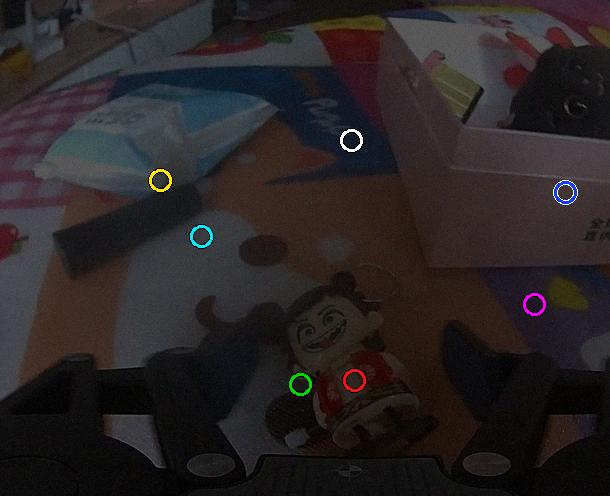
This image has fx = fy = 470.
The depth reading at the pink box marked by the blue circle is 17.0 centimeters.
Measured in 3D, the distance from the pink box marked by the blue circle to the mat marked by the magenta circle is 5.0 centimeters.
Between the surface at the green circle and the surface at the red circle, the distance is 4.0 centimeters.
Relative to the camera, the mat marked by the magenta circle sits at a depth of 18.2 centimeters.
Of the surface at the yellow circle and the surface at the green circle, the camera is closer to the surface at the green circle.
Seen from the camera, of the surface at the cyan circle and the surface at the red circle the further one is the surface at the cyan circle.
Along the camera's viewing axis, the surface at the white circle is 29.2 centimeters out.
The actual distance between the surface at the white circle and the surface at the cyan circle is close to 12.5 centimeters.
